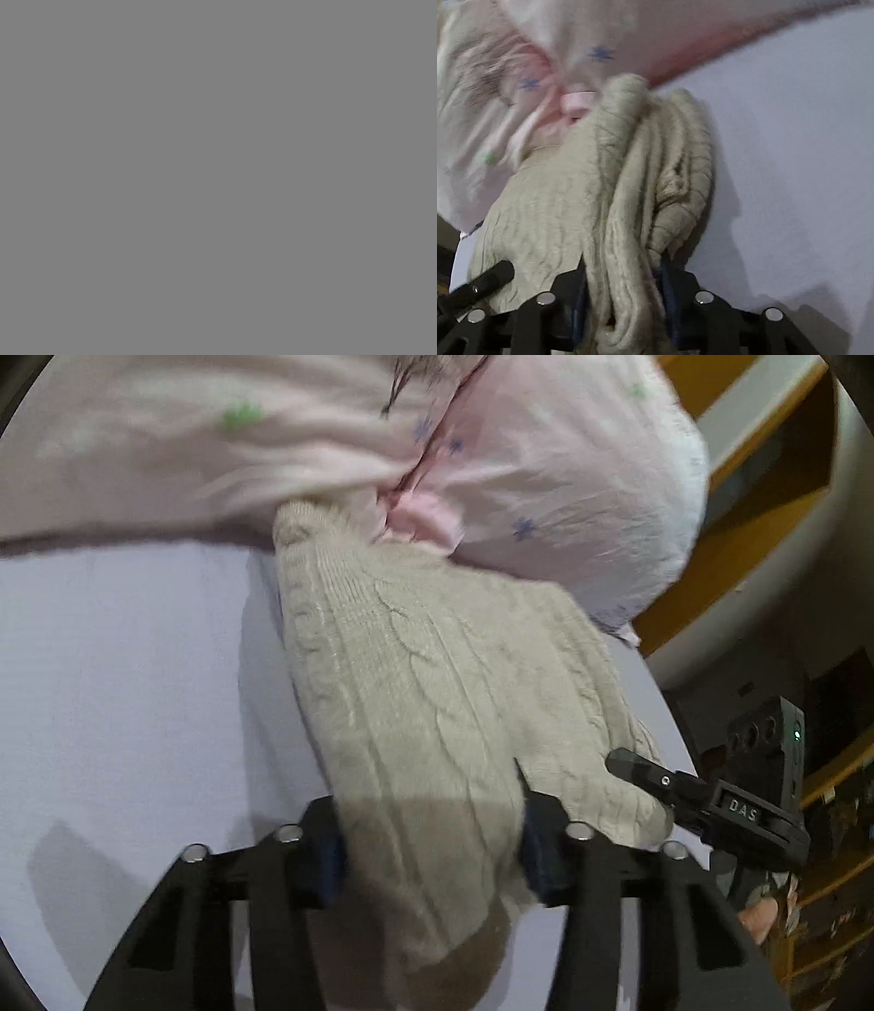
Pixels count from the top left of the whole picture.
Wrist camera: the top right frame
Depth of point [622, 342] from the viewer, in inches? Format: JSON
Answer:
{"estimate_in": 3.1}
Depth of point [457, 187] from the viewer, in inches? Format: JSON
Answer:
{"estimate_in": 12.1}
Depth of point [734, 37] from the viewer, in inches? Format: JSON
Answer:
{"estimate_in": 8.1}
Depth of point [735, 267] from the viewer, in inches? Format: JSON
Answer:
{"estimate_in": 4.6}
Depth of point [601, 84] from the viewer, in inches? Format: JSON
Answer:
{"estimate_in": 9.8}
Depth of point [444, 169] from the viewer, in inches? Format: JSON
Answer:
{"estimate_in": 11.0}
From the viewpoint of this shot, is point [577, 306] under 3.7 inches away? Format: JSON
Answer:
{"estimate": true}
